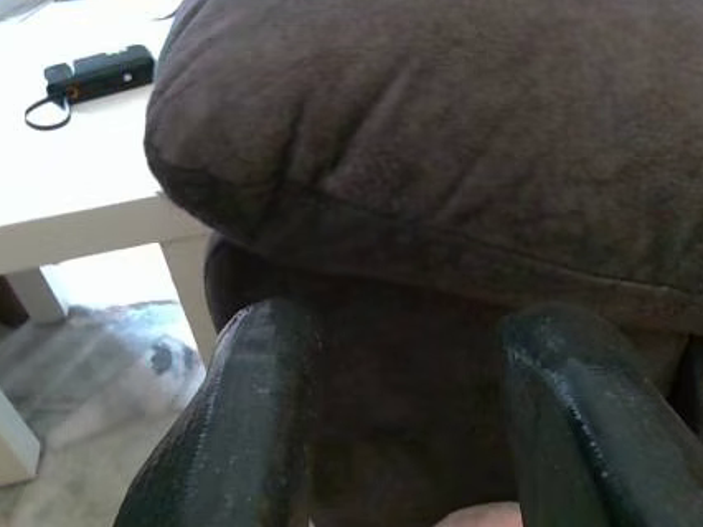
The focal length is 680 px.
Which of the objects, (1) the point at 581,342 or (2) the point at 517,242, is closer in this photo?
(1) the point at 581,342

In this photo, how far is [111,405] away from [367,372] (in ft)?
2.085

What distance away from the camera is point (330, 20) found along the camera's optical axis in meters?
0.212

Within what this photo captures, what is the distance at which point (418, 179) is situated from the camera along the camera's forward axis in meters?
0.210

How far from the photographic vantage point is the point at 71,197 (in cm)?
57.5

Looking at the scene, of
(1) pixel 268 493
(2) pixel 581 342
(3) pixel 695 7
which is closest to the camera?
(1) pixel 268 493

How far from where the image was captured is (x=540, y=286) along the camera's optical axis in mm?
226

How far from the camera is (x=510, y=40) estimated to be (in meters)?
0.208

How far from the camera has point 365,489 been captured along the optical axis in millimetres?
395

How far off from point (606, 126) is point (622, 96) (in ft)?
0.038

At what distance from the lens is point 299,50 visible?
8.29 inches

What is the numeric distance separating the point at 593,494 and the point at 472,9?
0.596ft

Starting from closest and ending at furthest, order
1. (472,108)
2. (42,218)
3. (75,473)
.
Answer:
(472,108) < (42,218) < (75,473)

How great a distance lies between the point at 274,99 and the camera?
0.692 feet

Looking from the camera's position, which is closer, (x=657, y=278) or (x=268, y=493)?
(x=268, y=493)

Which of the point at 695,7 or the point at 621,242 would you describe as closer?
the point at 621,242

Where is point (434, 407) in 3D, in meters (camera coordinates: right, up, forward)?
(0.042, -0.072, 0.331)

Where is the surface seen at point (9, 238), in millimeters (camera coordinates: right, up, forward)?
(-288, 21, 565)

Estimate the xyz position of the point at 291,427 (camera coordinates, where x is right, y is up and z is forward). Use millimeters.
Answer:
(-6, -16, 66)

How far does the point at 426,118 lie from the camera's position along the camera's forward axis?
0.206 metres

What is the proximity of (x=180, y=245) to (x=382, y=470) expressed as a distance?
0.304 metres

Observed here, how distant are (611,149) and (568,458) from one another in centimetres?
16.0

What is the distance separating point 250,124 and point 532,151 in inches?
3.49
